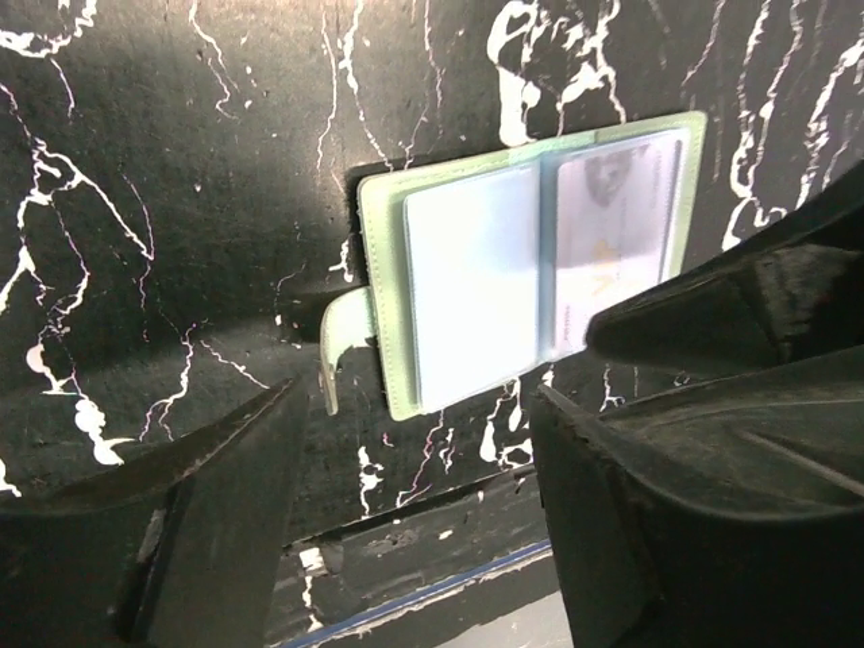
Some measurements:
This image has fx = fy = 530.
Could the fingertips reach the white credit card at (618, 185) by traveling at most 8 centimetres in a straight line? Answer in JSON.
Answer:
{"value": false}
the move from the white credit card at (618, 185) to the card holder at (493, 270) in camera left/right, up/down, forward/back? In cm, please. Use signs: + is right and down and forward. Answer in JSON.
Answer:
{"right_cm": -5.2, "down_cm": 3.5, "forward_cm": -0.6}
